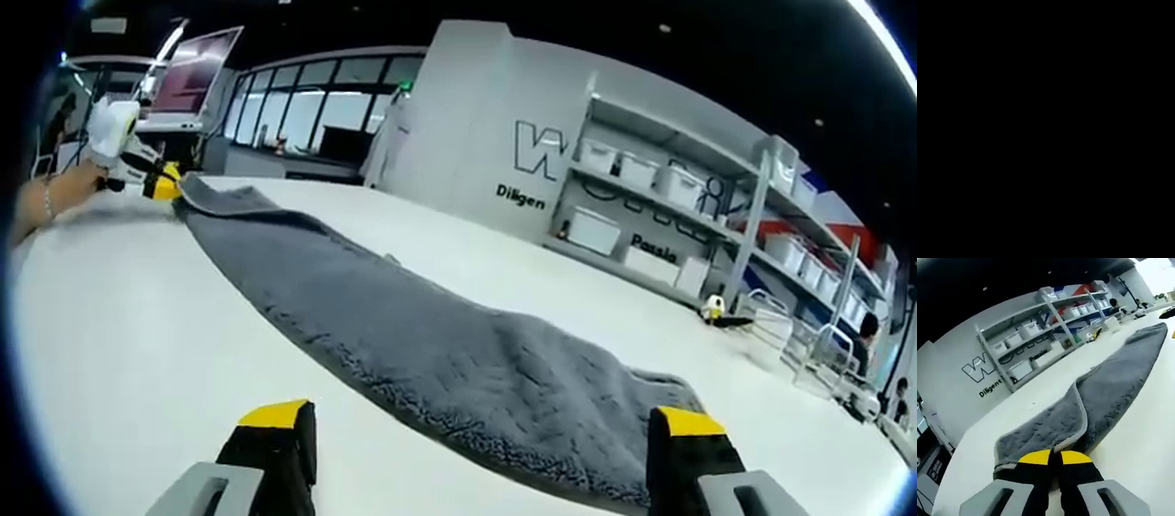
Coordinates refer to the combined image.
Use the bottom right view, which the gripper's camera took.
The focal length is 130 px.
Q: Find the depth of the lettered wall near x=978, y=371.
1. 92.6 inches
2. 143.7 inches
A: 1. 92.6 inches
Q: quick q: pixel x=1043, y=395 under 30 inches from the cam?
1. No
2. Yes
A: 2. Yes
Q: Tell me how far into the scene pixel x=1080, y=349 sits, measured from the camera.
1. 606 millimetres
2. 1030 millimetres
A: 2. 1030 millimetres
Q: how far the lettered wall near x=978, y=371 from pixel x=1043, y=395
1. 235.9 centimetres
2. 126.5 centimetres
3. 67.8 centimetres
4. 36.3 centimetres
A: 1. 235.9 centimetres
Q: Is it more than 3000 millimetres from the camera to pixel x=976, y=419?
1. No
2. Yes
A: 1. No
